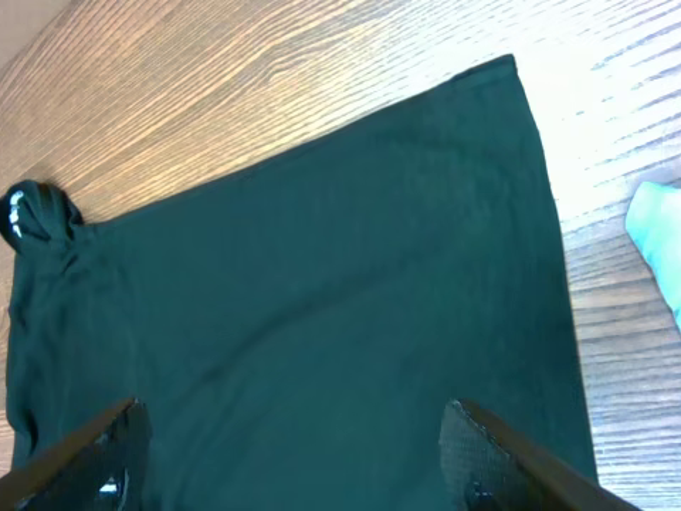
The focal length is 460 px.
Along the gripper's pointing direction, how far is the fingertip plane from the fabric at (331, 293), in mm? ~224 millimetres
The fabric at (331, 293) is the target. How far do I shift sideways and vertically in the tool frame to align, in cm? right 2.6 centimetres; down 9.5 centimetres
